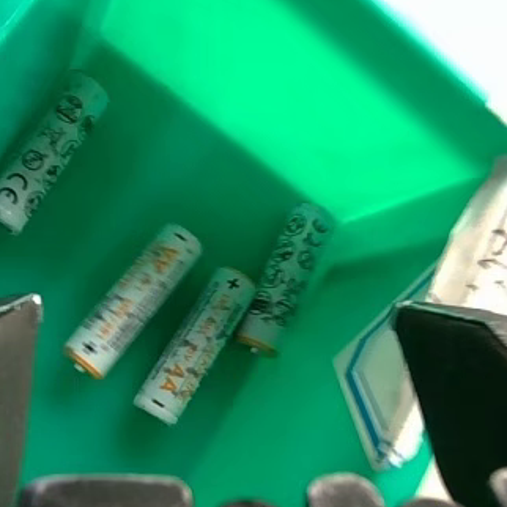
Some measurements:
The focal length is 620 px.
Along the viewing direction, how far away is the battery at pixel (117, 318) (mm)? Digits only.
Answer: 212
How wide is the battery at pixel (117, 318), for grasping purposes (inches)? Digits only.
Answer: 0.6
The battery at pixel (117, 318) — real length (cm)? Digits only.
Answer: 6.2
